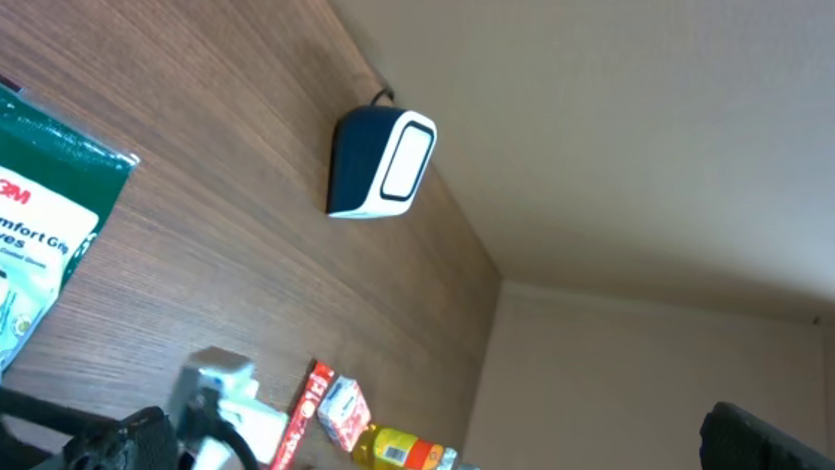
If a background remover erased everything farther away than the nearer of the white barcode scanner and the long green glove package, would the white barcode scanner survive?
No.
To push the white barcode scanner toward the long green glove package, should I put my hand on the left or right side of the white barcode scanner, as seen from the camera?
Right.
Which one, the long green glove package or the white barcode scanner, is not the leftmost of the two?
The white barcode scanner.
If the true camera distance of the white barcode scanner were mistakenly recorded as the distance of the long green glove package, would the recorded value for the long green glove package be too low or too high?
Too high.
